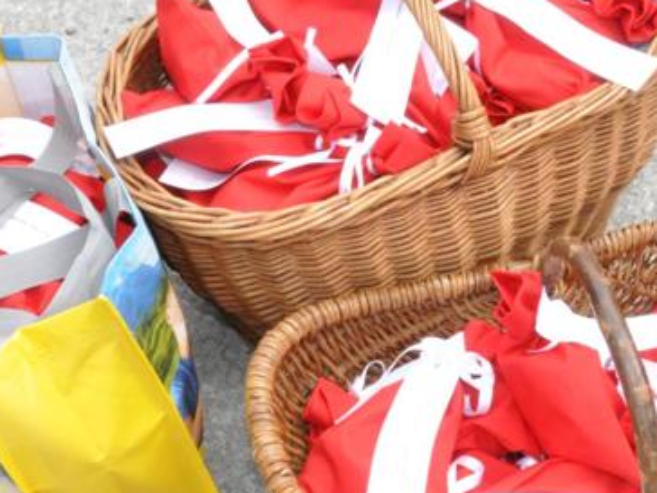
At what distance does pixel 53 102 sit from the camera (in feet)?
6.38

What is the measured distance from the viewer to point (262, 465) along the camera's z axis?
5.37 ft

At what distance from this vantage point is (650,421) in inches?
55.7

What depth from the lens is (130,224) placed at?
1.78m

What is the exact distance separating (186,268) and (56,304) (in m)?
0.27

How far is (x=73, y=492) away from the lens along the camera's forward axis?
171cm

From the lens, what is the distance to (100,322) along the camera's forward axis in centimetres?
161

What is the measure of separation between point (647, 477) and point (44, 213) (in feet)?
2.67

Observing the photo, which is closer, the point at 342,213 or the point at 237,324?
the point at 342,213

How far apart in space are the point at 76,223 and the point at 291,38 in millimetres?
382

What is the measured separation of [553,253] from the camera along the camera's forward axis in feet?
5.45

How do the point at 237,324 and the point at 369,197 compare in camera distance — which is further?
the point at 237,324

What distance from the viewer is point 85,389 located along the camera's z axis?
164 centimetres

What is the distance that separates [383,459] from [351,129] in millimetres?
436

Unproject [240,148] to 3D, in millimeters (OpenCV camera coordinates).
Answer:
(-111, -125, 1798)

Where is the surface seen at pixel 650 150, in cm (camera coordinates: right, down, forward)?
(47, -14, 196)

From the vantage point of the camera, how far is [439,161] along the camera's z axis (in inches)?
67.3

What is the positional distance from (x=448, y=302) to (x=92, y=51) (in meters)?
0.99

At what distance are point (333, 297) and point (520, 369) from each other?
11.7 inches

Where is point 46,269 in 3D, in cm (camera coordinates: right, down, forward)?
(-33, 3, 169)
